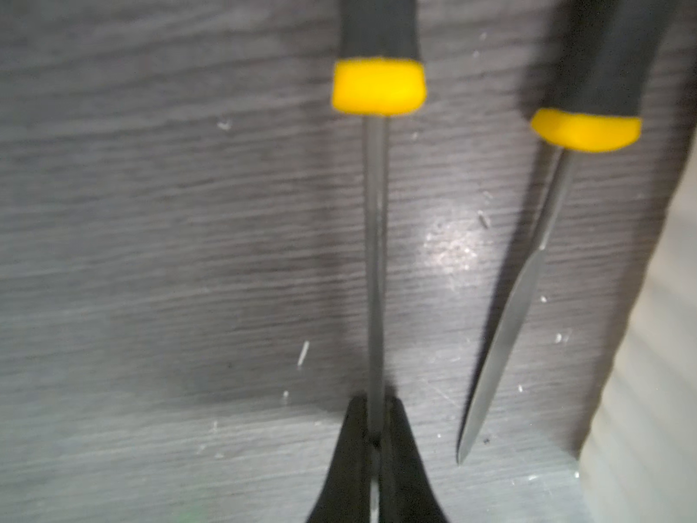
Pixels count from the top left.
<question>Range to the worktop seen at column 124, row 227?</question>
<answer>6.4cm.</answer>
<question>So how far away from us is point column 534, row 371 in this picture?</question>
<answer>9.1cm.</answer>
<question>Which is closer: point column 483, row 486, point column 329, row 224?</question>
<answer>Point column 329, row 224.</answer>
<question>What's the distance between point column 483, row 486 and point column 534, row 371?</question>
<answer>6.6cm.</answer>
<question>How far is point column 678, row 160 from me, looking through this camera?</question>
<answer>5.8cm.</answer>
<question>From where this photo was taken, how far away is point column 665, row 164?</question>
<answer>5.9cm.</answer>
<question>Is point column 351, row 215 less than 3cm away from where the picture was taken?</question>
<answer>No.</answer>
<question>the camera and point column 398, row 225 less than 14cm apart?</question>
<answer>Yes.</answer>
